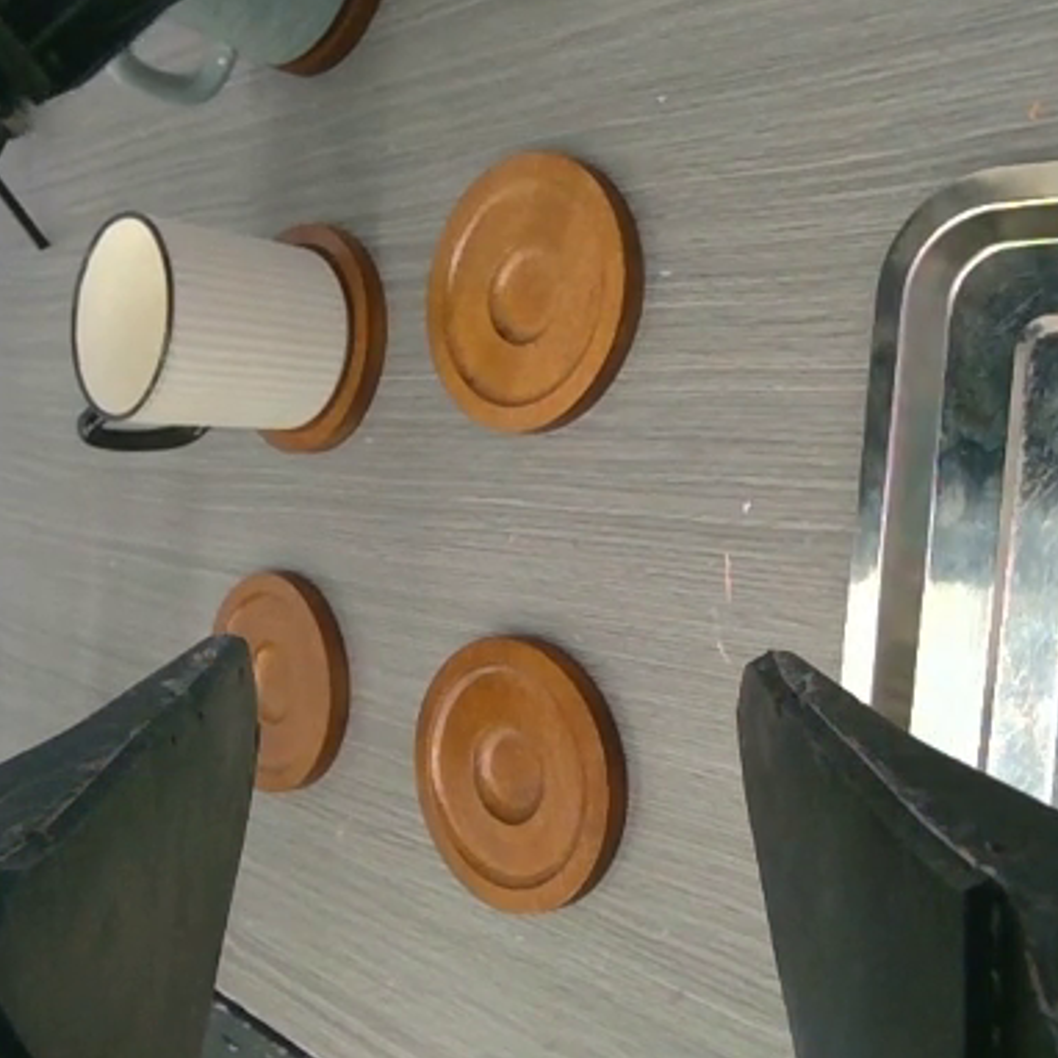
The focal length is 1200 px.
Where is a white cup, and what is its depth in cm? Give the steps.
Location: (203, 308)
Edges: (73, 330), (347, 330)
Apparent span = 347 − 73 = 274 px
Physical span ≈ 12.2 cm
Distance from the camera = focal length × physical span / apparent span = 1200 × 12.2 / 274 = 53.4 cm
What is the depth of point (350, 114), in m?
0.565
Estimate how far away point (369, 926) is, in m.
0.556
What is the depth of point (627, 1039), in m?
0.445
